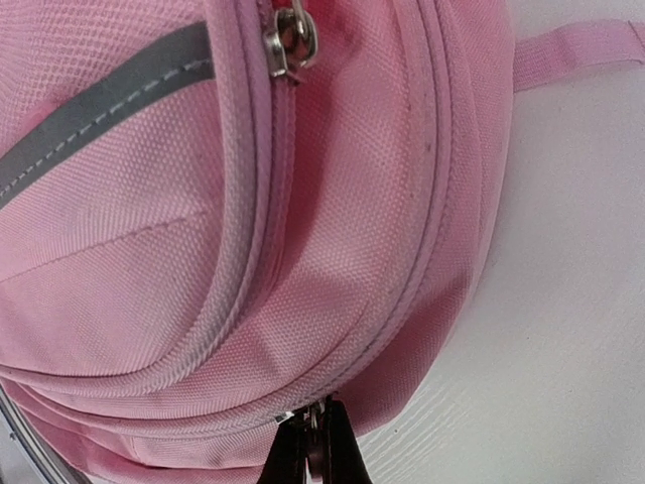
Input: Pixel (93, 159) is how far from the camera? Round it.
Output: 3 inches
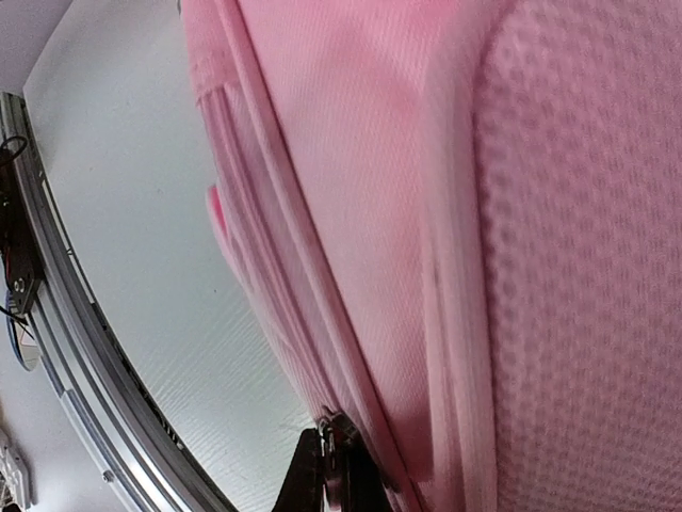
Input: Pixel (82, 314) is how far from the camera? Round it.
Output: 10 inches
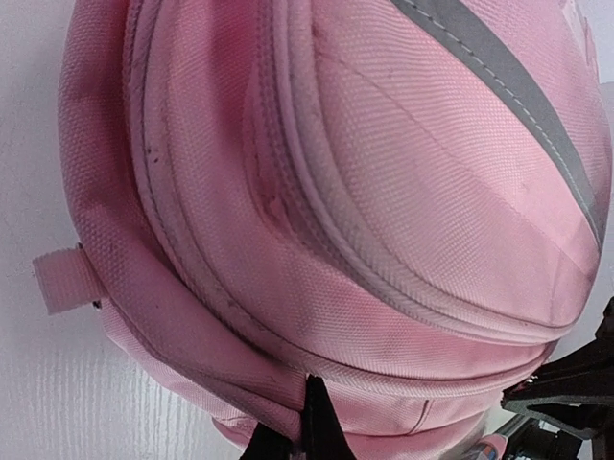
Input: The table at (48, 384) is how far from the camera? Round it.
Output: 4 inches
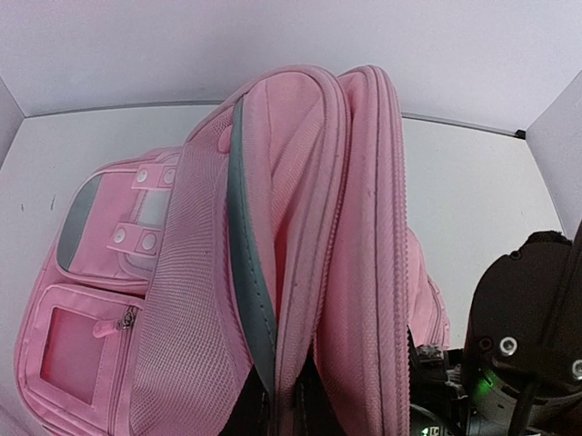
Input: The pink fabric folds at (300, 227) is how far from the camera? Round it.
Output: 4 inches
